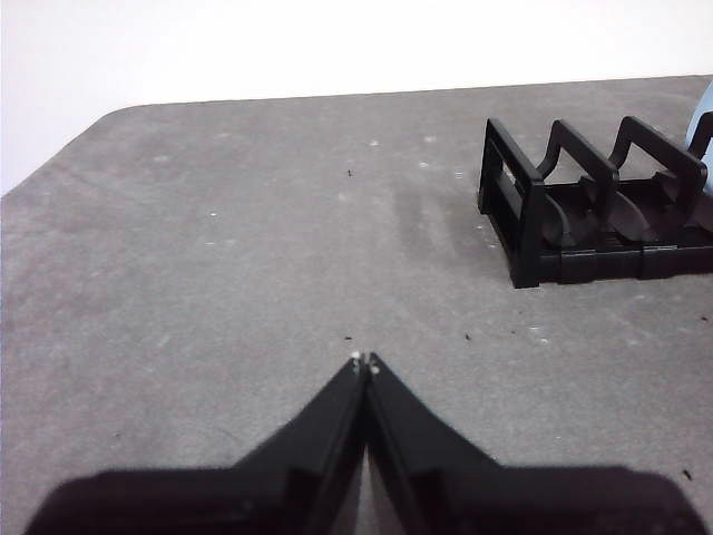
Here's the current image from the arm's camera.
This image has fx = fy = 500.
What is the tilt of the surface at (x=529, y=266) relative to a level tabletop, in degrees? 82
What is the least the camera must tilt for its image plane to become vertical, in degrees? 35
